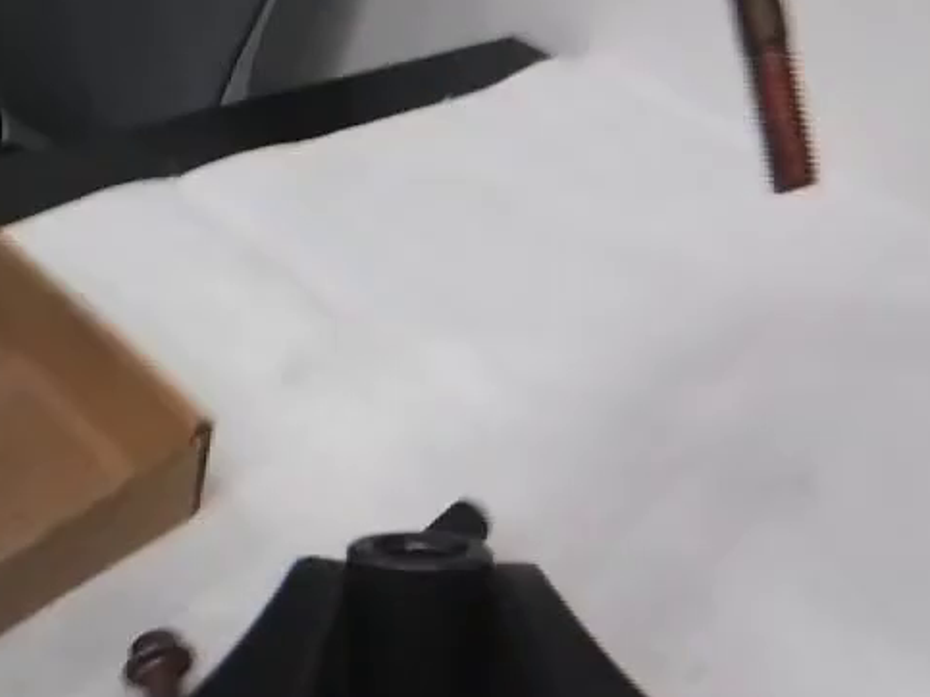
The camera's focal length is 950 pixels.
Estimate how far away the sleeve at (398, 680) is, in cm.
10.5
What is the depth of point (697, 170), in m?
0.63
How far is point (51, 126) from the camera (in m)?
1.01
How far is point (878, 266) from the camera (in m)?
0.57
